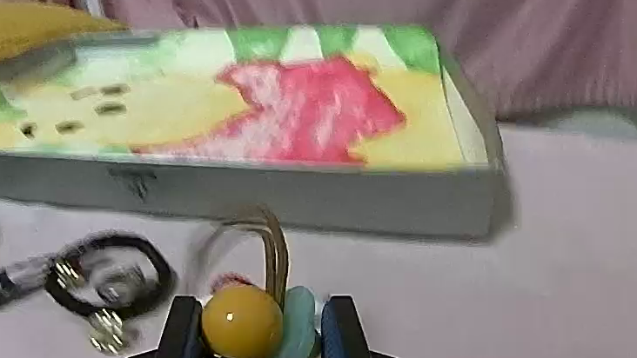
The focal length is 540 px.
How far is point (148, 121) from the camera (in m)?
0.367
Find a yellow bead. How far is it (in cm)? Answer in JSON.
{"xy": [239, 319], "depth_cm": 10.8}
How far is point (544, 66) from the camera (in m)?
1.198
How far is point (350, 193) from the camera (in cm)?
22.5
